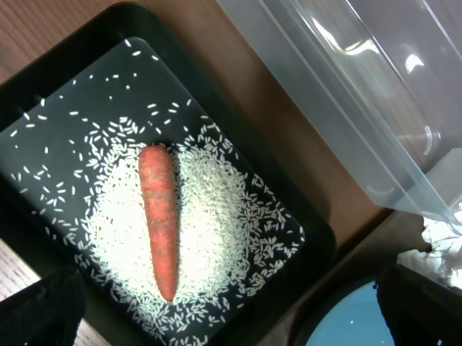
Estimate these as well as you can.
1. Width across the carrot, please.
My estimate is 2.3cm.
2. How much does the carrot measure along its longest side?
Roughly 12.9cm.
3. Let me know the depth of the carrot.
It's roughly 25.3cm from the lens.
